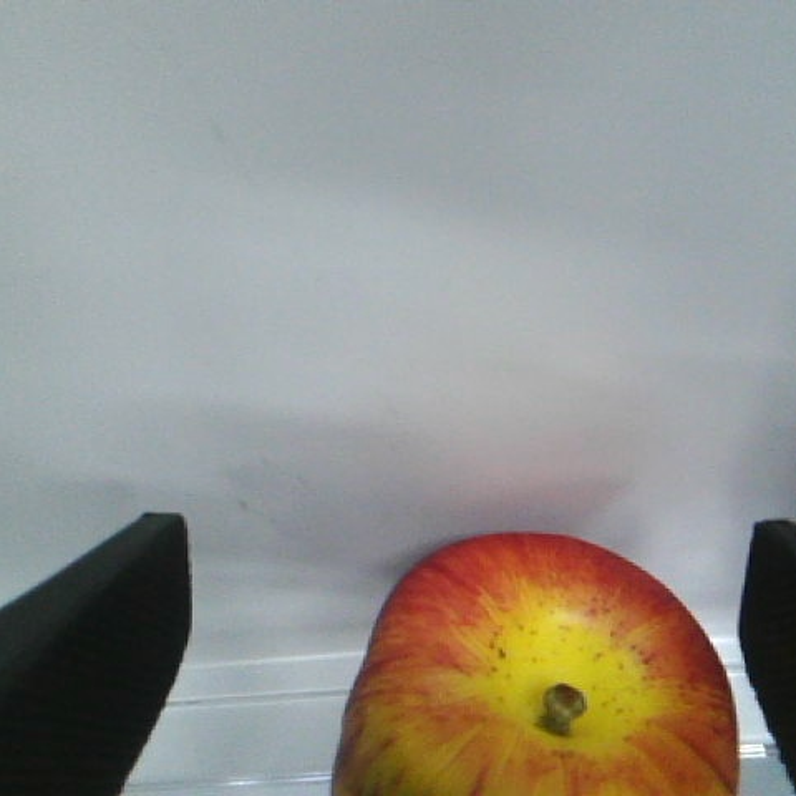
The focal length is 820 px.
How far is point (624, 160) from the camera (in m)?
0.142
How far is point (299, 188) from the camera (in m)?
0.141
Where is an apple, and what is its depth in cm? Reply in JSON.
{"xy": [533, 667], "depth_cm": 14.9}
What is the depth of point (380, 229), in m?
0.146
